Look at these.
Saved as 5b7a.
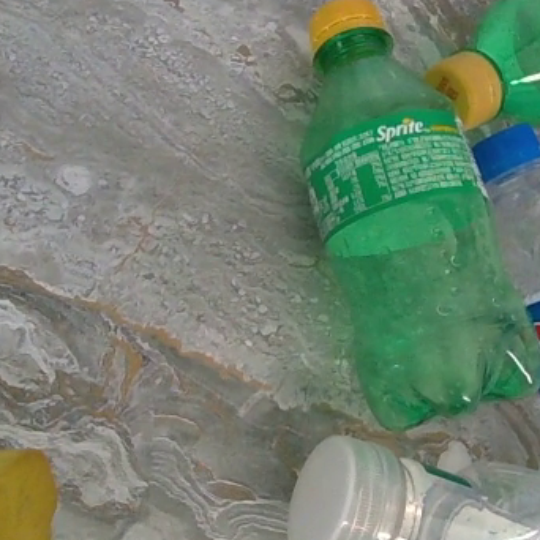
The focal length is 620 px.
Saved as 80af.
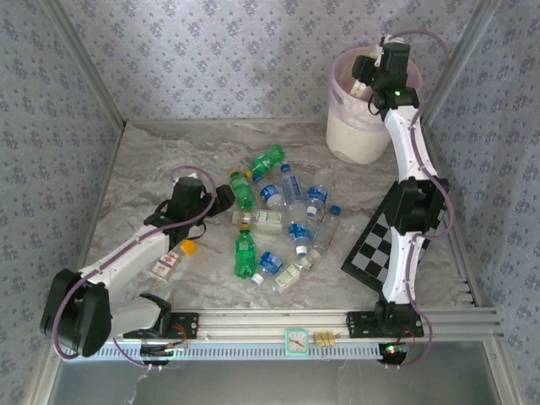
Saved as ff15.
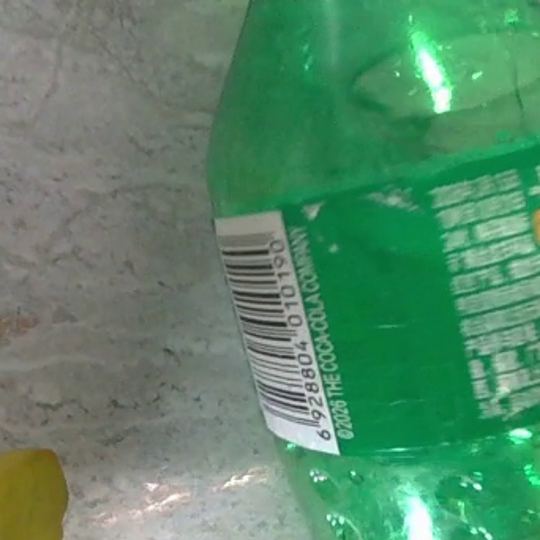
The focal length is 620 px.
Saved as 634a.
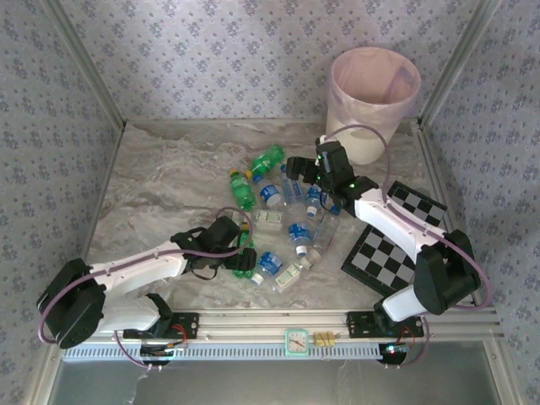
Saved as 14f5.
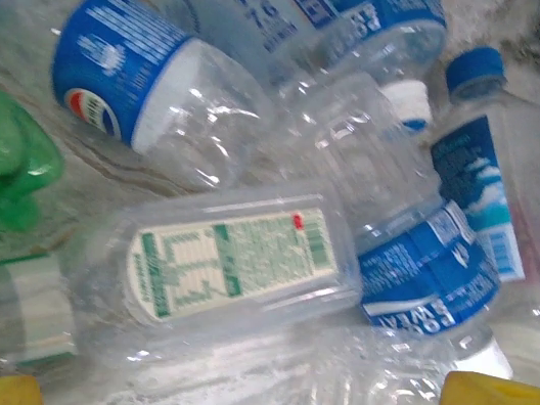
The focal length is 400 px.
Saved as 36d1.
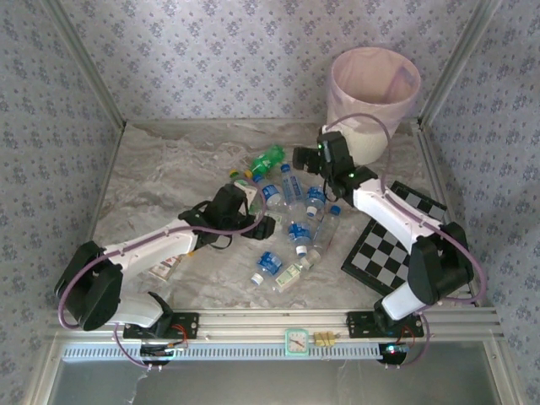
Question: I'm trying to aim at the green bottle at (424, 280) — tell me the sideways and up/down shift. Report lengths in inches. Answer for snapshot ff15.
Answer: 0.3 right, 1.4 up

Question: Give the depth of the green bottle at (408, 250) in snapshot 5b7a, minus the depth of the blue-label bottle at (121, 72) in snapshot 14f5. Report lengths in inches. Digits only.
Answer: 1.7

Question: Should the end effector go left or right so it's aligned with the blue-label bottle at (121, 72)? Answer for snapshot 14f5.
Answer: left

